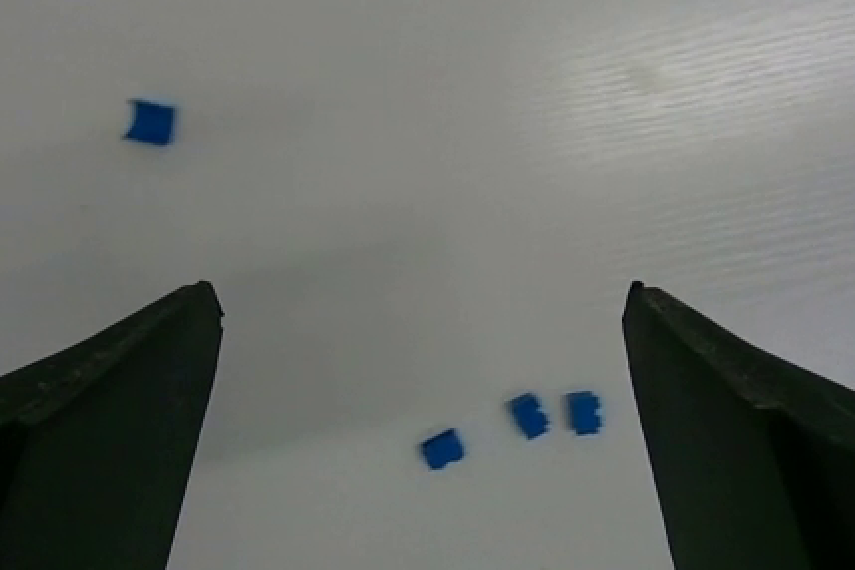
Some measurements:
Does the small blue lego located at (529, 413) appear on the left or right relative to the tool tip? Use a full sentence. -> With the gripper as reference, the small blue lego located at (529, 413) sits to the right.
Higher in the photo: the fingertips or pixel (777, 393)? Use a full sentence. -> In the photo, the fingertips appear higher than pixel (777, 393).
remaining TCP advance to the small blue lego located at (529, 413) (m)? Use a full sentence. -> The along-axis distance from the fingertips to the small blue lego located at (529, 413) works out to 0.055 metres.
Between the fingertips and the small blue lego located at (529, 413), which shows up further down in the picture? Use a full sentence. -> In the picture, the small blue lego located at (529, 413) appears further down.
